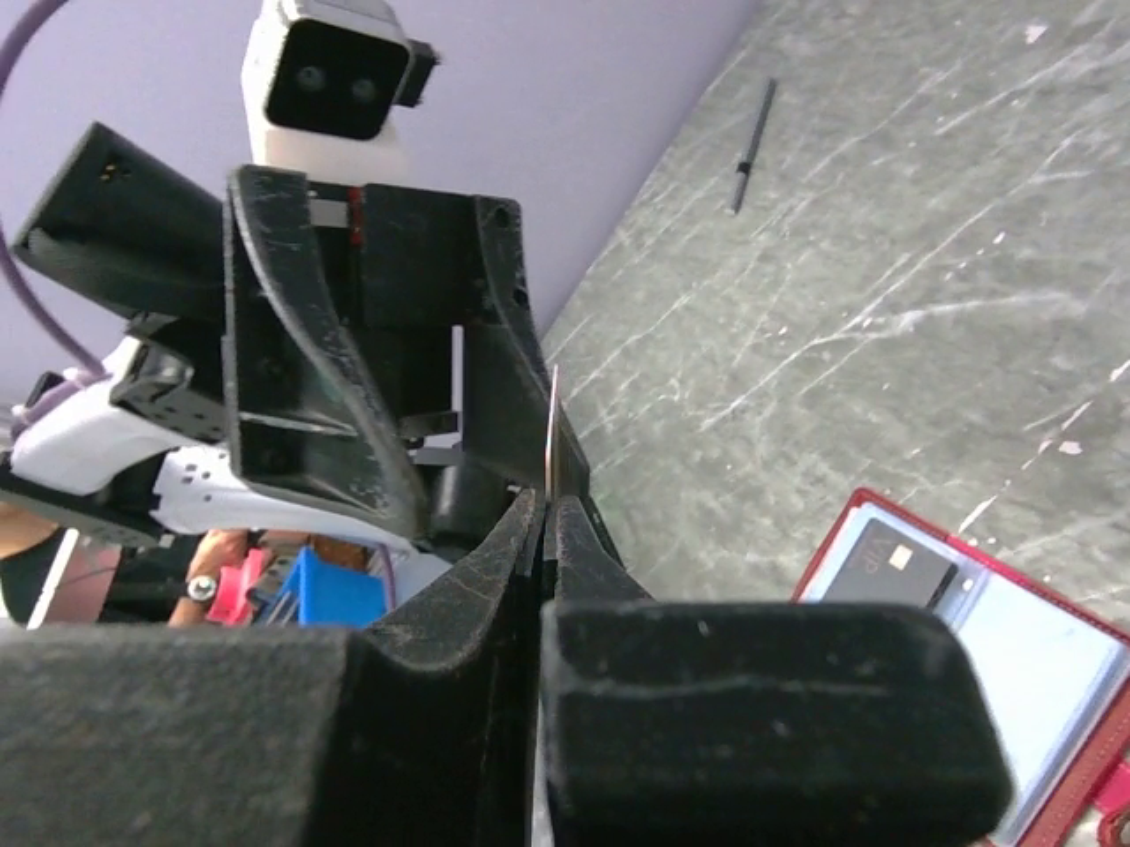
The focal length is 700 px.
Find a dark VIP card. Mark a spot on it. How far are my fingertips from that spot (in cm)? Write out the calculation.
Where the fingertips would meet: at (563, 497), depth ~ 14.9 cm
Dark VIP card: at (888, 569), depth ~ 34.9 cm
Forward = object depth - fingertip depth = 34.9 - 14.9 = 20.0 cm
Right of the fingertips ~ 16.0 cm
Down from the fingertips ~ 5.9 cm
Straight-line distance = sqrt(forward**2 + right**2 + down**2) = sqrt(20.0**2 + 16.0**2 + 5.9**2) = 26.3 cm
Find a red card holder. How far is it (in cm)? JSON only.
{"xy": [1097, 780], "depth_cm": 25.7}
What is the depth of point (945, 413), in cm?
36.4
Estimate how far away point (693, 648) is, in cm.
3.3
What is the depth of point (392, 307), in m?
0.244
